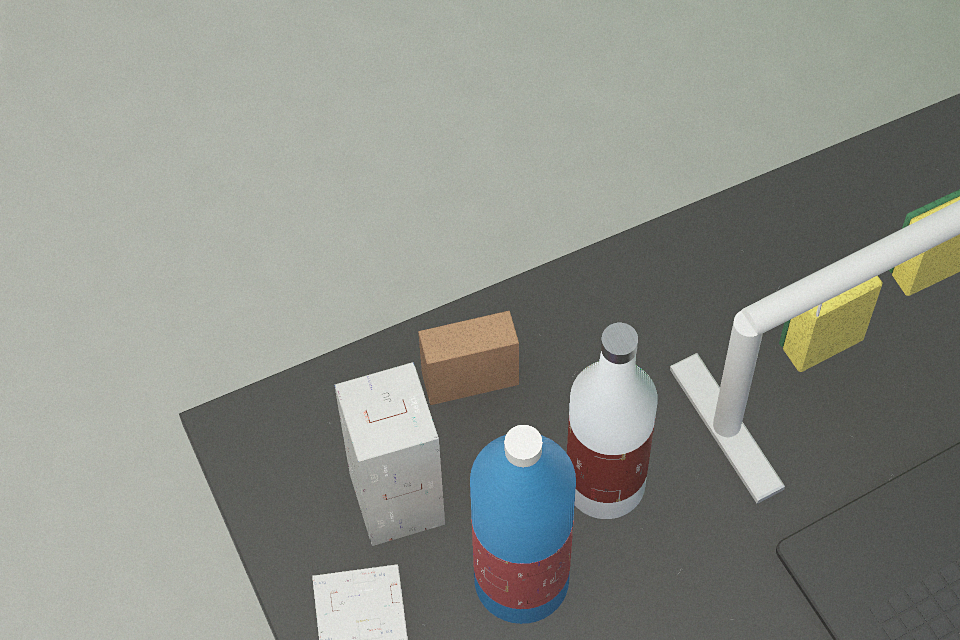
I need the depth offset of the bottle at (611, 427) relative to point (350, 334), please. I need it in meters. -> -1.00m
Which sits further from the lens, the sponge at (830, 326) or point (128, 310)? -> point (128, 310)
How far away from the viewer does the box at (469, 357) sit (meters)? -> 1.97m
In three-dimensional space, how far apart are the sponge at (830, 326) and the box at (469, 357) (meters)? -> 0.33m
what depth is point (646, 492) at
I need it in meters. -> 2.00m
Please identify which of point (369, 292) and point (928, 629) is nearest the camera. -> point (928, 629)
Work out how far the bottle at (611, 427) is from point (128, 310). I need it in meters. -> 1.18m
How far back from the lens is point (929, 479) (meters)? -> 1.99m
